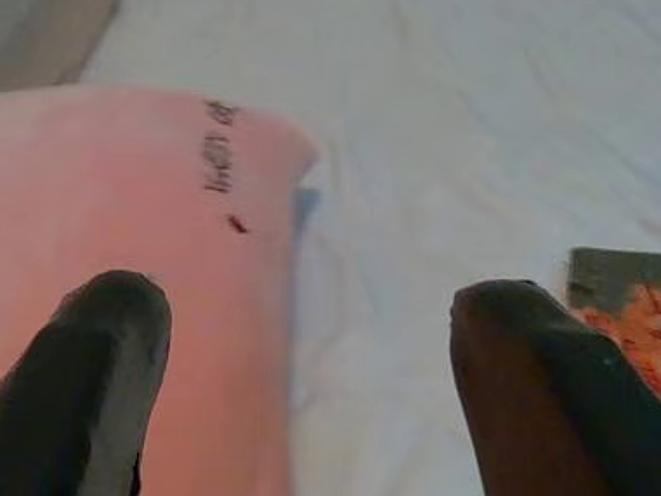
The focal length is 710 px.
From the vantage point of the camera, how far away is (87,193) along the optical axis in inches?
10.90

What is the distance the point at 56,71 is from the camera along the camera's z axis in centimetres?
61.9

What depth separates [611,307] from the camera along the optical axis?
359mm

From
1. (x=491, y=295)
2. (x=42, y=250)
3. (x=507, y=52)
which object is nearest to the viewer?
(x=491, y=295)

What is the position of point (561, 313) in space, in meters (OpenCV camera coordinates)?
(0.028, 0.008, 0.091)

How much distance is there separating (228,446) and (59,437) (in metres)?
0.161

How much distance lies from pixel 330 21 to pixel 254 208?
438mm

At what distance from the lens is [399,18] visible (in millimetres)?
680

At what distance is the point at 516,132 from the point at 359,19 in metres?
0.252

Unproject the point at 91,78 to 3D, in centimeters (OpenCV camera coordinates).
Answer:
(-22.9, -16.2, 64.8)

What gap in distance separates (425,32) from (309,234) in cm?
30.3

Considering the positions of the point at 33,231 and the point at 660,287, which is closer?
the point at 33,231

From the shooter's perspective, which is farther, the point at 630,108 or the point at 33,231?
the point at 630,108

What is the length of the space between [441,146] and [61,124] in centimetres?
27.1

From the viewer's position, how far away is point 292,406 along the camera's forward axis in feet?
1.074

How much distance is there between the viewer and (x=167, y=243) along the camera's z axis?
26.6cm

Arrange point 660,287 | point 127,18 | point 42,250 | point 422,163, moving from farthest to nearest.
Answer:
point 127,18, point 422,163, point 660,287, point 42,250

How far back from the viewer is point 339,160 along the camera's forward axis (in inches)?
19.57

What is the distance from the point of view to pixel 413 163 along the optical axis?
19.13 inches

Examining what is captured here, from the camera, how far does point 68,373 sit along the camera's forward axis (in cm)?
6.8

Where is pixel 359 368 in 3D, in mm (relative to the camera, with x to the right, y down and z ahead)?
(13, 59, 344)

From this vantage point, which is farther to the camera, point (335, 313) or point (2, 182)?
point (335, 313)

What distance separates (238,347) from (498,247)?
212mm
